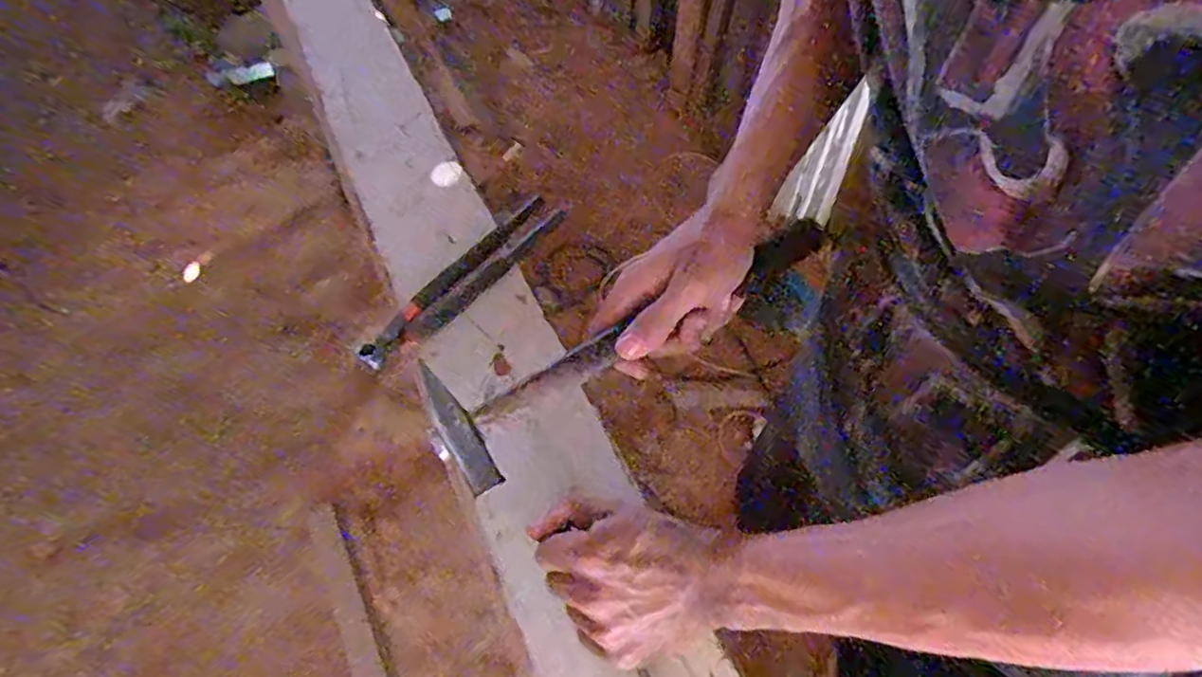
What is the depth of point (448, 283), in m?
0.573
